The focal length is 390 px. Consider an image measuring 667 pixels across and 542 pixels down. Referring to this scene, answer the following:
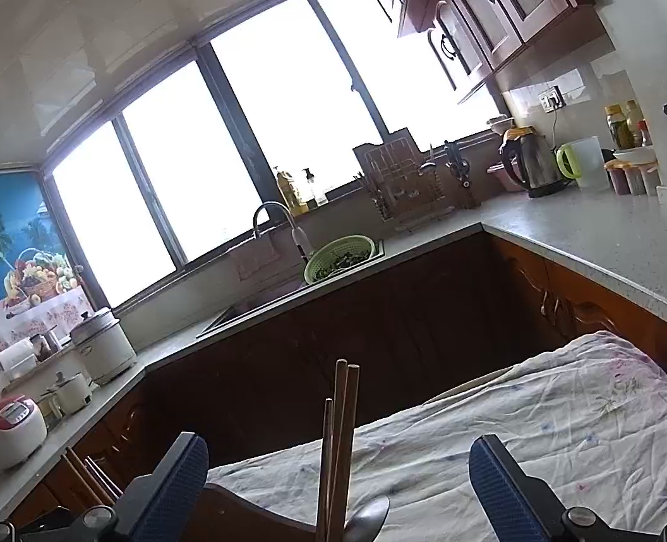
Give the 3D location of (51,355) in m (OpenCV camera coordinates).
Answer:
(-1.411, 0.362, 1.536)

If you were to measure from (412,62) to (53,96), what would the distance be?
193.1 centimetres

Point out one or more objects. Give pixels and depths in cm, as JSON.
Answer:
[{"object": "metal spoon", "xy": [365, 523], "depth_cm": 13.9}]

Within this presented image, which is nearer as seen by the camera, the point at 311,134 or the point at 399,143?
the point at 399,143

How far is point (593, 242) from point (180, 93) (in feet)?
7.172

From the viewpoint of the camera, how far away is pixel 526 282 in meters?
0.966

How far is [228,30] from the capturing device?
1.885m

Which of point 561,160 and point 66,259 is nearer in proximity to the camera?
point 561,160

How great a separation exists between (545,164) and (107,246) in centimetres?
241.8

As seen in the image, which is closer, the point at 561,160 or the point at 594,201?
the point at 594,201

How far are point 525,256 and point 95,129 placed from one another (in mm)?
2448

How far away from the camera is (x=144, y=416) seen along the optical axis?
4.413 feet

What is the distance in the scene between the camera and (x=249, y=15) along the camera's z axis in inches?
71.97

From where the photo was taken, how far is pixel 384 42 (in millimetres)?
1842

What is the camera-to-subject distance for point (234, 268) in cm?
194.1

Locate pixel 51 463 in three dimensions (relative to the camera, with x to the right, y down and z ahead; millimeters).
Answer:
(-873, 543, 846)

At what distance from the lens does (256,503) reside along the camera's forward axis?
16.53 inches

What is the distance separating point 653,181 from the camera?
2.210ft
